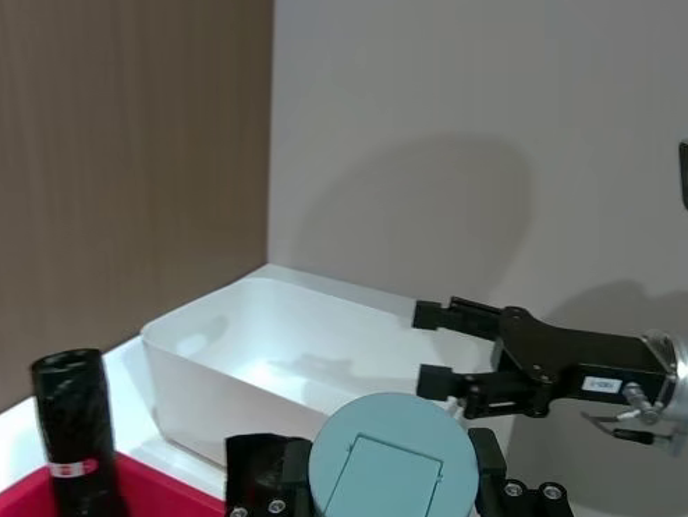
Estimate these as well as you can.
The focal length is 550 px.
**Depth estimate for the surface at x=624, y=252, please.**
approx. 0.721 metres

**From the camera's point of view, is the surface at x=382, y=205 or the surface at x=587, y=151 farther away?**
the surface at x=382, y=205

**The surface at x=557, y=197 nearer to the lens than the surface at x=570, y=364?**
nope

**Please report the distance between the lens and the surface at x=365, y=166.**
approx. 0.860 metres

**How far is the surface at x=557, y=197 away from the surface at x=167, y=6?**
approx. 0.553 metres

**What's the distance to the surface at x=167, y=6 from the camera position?**
approx. 0.676 metres

**how far away is the surface at x=382, y=205 from the surface at x=587, y=151**
approx. 0.307 metres

